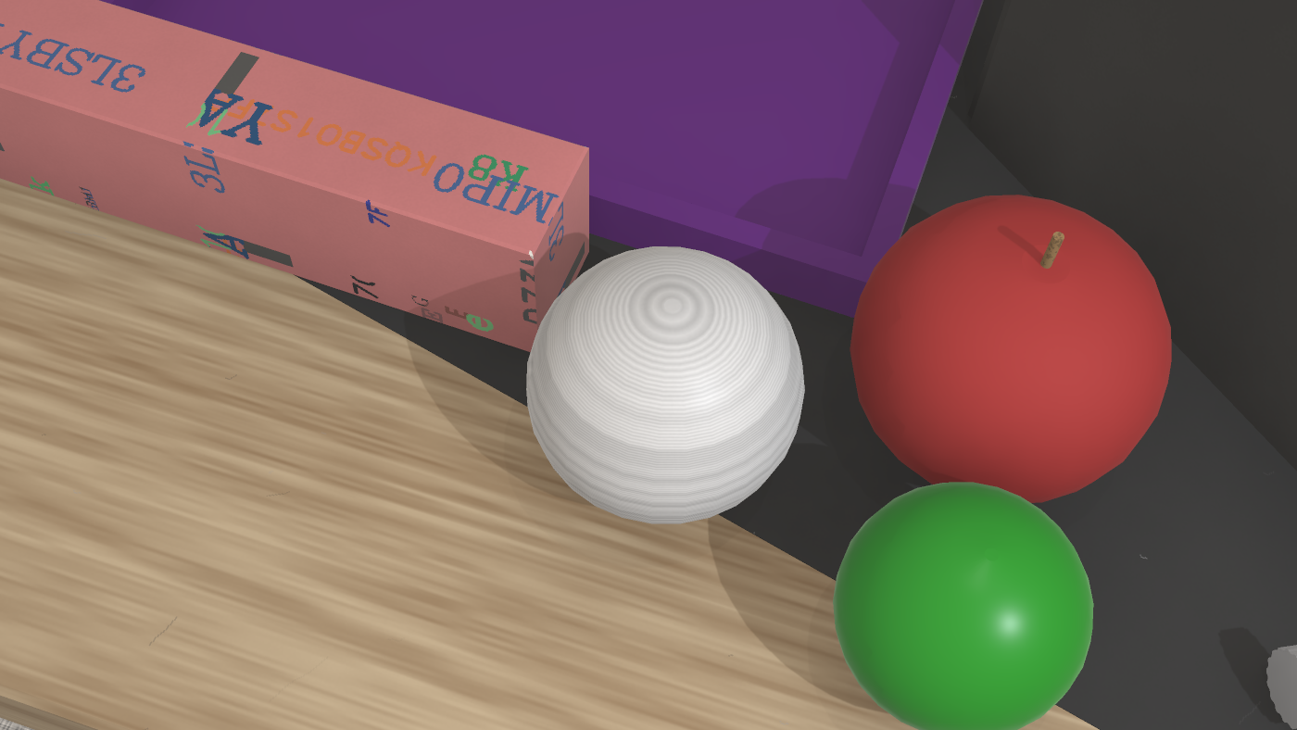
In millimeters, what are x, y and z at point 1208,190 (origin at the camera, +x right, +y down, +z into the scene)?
(141, -44, 353)

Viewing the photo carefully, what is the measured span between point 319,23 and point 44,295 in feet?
0.399

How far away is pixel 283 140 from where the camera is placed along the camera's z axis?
1.175ft

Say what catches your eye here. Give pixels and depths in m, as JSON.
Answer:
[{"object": "ball", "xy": [963, 609], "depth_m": 0.287}]

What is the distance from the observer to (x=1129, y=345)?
312mm

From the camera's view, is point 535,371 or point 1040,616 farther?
point 535,371

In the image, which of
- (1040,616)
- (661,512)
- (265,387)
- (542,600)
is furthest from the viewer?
(265,387)

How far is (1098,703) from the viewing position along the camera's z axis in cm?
33.3

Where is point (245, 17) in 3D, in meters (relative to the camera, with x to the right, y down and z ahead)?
(-0.127, -0.110, 0.441)

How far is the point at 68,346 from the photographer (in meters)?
0.377

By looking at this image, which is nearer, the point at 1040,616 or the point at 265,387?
the point at 1040,616

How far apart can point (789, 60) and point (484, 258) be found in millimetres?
141

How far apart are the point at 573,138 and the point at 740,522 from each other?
13.3cm

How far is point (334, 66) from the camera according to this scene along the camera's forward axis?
1.415 feet

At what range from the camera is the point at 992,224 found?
0.324 metres

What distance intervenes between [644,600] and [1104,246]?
0.137m

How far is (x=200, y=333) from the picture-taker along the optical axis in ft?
1.249

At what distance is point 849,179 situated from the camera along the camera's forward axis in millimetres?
414
